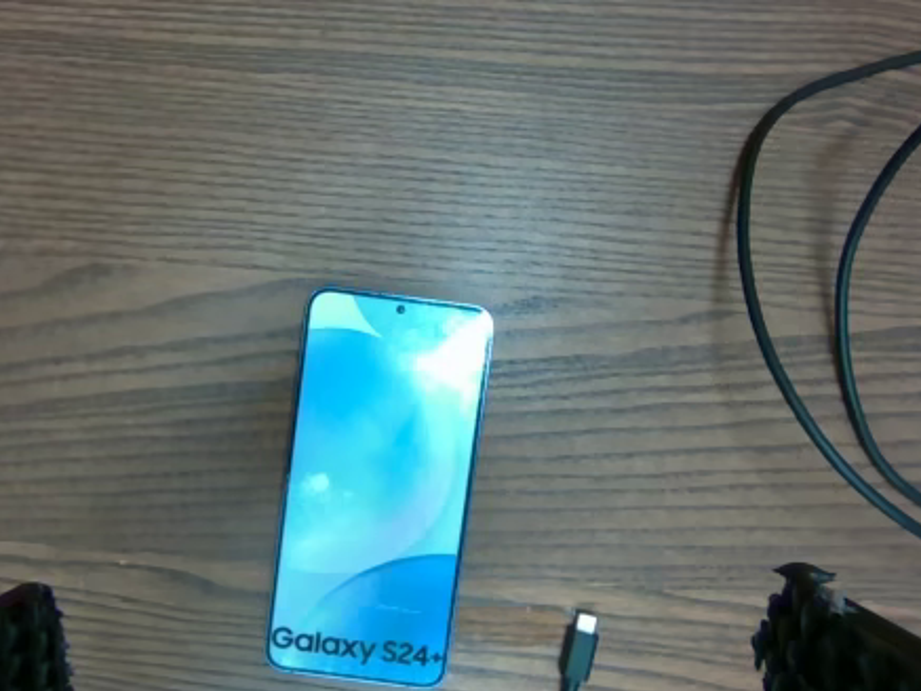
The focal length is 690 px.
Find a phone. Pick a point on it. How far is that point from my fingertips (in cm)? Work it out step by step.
Where the fingertips would meet: pixel (387, 623), depth ≈ 9.5 cm
Phone: pixel (395, 357), depth ≈ 27.4 cm
Ahead = object depth - fingertip depth = 27.4 - 9.5 = 17.9 cm
Right of the fingertips ≈ 0.1 cm
Down from the fingertips ≈ -4.3 cm
Distance = √(ahead² + right² + down²) = √(17.9² + 0.1² + (-4.3)²) = 18.4 cm
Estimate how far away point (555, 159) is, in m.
0.280
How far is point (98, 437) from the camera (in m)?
0.283
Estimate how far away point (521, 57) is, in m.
0.277
